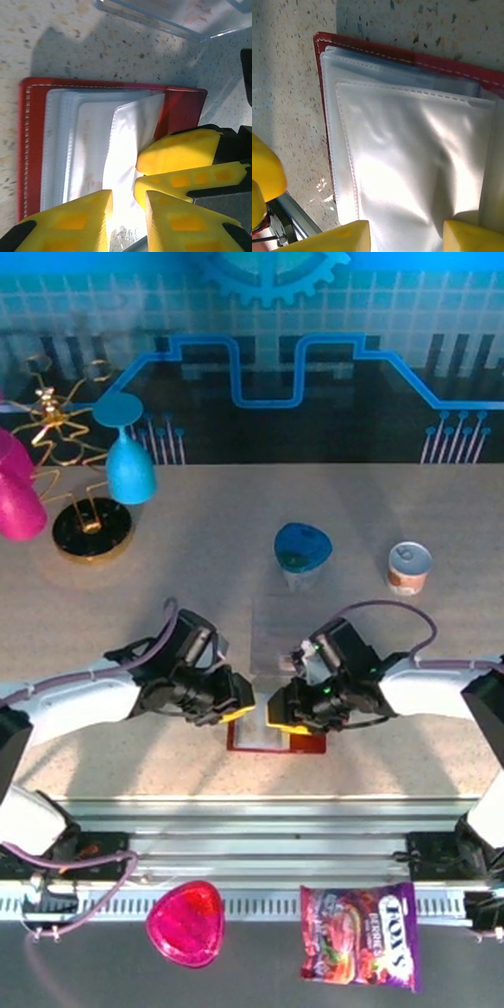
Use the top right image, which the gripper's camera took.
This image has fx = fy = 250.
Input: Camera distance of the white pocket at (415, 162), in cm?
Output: 8.6
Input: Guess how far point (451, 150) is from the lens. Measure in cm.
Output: 7.4
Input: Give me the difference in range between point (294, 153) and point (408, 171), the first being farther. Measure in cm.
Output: 13.1
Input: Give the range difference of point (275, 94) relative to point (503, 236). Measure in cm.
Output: 14.2
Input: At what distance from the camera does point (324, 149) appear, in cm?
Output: 17.0
